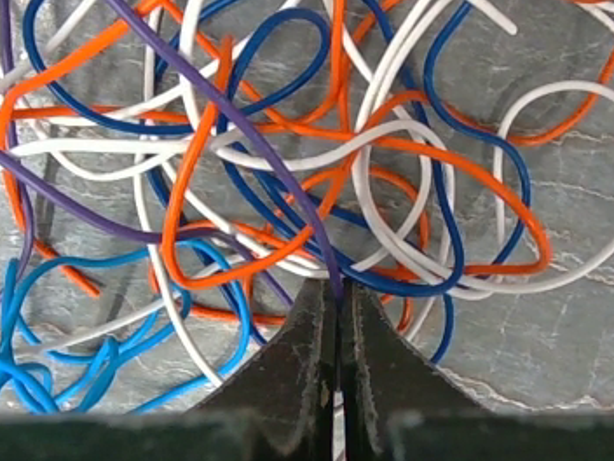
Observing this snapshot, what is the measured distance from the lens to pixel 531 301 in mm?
167

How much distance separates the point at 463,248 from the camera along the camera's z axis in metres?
0.149

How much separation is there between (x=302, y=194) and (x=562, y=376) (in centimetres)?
9.8

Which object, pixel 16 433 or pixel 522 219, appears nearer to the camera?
pixel 16 433

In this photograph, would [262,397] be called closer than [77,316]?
Yes

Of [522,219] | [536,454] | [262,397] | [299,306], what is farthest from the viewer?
[522,219]

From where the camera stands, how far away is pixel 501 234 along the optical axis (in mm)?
160

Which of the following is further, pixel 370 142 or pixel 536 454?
pixel 370 142

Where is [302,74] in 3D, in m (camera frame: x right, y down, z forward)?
(-0.001, -0.033, 0.145)

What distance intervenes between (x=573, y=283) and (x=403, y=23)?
80 millimetres

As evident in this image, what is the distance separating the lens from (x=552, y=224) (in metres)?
0.160

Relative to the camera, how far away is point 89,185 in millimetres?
153

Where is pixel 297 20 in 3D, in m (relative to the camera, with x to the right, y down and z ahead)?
(-0.002, -0.044, 0.141)

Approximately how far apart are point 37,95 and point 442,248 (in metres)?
0.094

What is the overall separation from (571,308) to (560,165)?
3.8 cm

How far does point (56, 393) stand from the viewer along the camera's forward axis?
173 millimetres

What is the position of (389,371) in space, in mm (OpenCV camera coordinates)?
(11, 19, 92)

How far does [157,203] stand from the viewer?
15.4cm

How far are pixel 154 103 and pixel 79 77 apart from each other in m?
0.019

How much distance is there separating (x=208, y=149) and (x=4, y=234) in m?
0.054

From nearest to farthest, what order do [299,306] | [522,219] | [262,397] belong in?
[262,397], [299,306], [522,219]

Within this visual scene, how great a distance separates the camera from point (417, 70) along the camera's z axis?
0.146 meters

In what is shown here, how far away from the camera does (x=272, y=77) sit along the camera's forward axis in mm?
146
